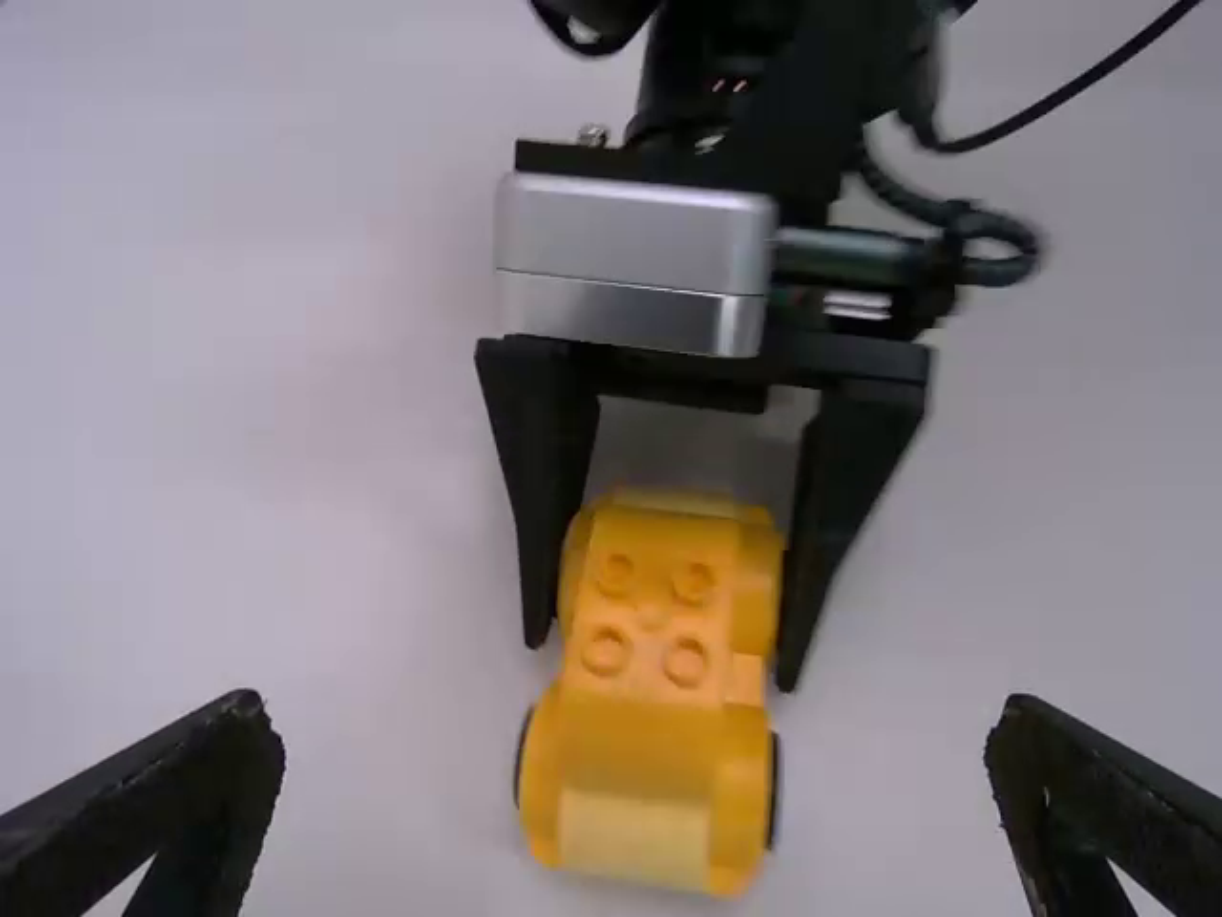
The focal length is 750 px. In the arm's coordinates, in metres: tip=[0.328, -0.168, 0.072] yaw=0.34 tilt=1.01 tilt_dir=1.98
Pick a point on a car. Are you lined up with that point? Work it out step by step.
Car: at (667, 660)
Going straight down, the gripper lands at: (669, 807)
Offset right in the picture: about 0.001 m
Offset up in the picture: about 0.028 m
Picture right, in the arm's axes = (cos(yaw), sin(yaw)) = (cos(0.34), sin(0.34)) = (0.943, 0.333)
Picture up, in the arm's axes = (-sin(yaw), cos(yaw)) = (-0.333, 0.943)
Move = offset right * picture right + offset up * picture up = 0.001 * (0.943, 0.333) + 0.028 * (-0.333, 0.943) = (-0.008, 0.027) m
New position = tip + move = (0.328, -0.168) + (-0.008, 0.027) = (0.320, -0.141) m
Length of the move = sqrt((-0.008)^2 + 0.027^2) = 0.028 m
Lined up (within 0.02 m)? 0.028 >= 0.02, so no
